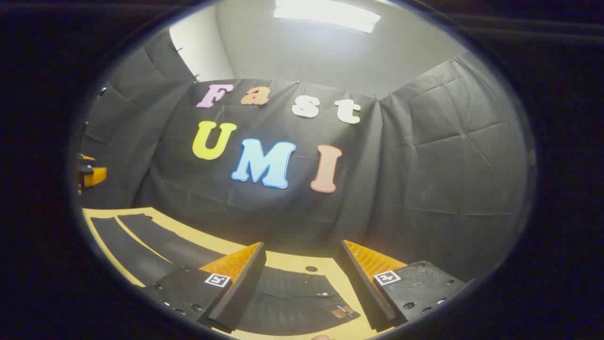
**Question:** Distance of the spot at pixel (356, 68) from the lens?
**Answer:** 1.082 m

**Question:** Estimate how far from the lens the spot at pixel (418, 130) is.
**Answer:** 0.560 m

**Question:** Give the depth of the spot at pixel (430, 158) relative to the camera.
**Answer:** 0.469 m

